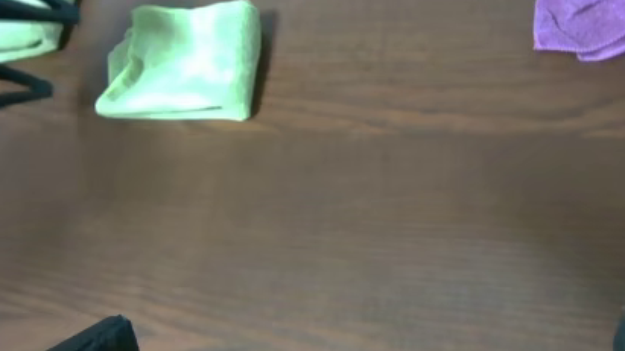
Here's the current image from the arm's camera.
**The spot at (x=469, y=284) is how far from the camera? Round it.**
0.32 m

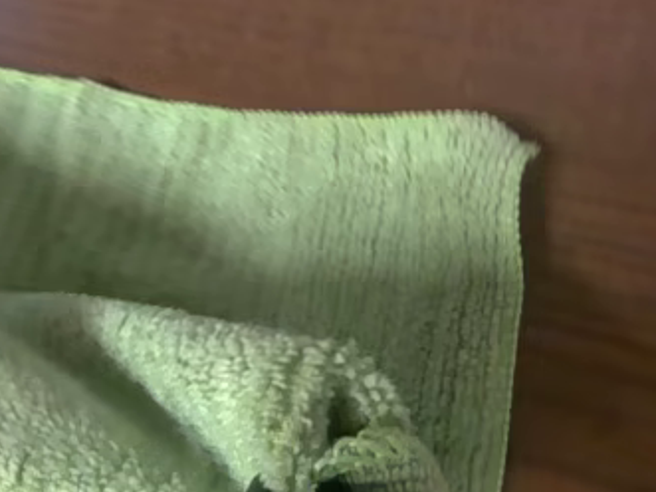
**The spot at (x=8, y=74) is how far from the camera? Round it.**
0.22 m

